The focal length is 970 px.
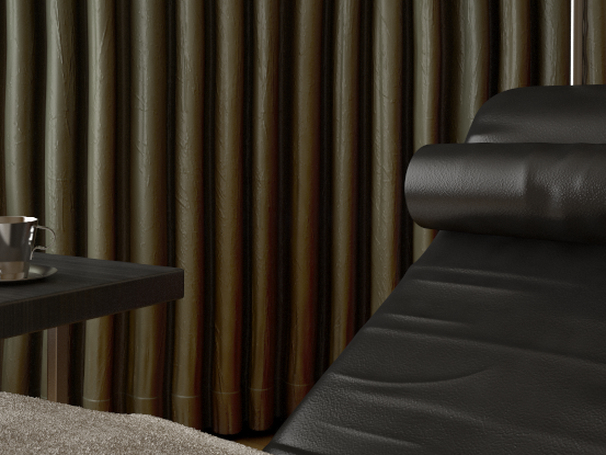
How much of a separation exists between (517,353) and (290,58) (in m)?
1.23

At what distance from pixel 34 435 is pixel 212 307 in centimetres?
161

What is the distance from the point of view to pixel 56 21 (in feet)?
6.98

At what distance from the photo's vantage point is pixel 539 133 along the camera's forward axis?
1484 millimetres

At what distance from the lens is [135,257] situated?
2206 mm

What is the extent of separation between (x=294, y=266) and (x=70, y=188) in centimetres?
56

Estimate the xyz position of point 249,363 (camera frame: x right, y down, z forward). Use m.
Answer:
(-0.13, 0.32, 2.32)

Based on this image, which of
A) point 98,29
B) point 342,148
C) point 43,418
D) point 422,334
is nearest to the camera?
point 43,418

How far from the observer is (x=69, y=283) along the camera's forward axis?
1.28 metres

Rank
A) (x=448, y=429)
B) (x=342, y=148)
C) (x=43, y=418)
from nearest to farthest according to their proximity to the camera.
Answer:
1. (x=43, y=418)
2. (x=448, y=429)
3. (x=342, y=148)

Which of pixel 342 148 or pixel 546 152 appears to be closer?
pixel 546 152

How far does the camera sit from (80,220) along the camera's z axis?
2234 mm

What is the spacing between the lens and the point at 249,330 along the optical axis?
236 cm

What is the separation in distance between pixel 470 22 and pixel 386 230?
1.73 feet

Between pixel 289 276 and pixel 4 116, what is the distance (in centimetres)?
77

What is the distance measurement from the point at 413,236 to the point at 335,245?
7.3 inches

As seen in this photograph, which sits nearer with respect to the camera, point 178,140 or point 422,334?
point 422,334

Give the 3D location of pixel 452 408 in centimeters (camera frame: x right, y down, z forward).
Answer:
(18, 21, 119)

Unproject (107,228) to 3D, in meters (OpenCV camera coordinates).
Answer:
(-0.44, 0.00, 2.17)

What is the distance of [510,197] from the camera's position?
1337mm

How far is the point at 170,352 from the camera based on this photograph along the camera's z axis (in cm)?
228

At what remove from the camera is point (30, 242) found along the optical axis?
130cm
